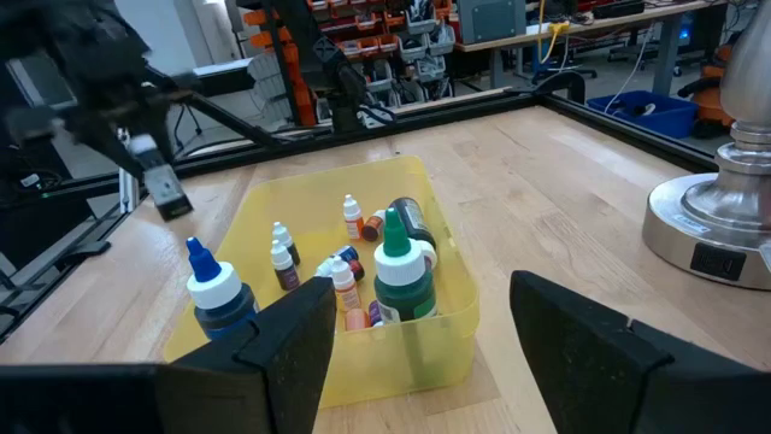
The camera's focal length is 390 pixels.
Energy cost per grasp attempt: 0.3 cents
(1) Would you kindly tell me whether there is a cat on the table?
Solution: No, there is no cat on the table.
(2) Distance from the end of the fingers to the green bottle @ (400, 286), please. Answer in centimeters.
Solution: 8.4 cm
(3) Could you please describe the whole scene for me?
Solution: A yellow translucent bin holding a variety of small bottles sits on a light wooden tabletop, with dark gripper fingers in the foreground. A blurry black robot arm is at the upper left, and a shiny metallic base stands on the right. Behind the table is a cluttered workshop area with storage bins and another desk.
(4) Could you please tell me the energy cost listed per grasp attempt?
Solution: The listed energy cost is 0.3 cents per grasp attempt.
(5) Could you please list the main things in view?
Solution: Bottles, yellow bin, wooden table, gripper fingers, robot arm, metallic base, storage bins
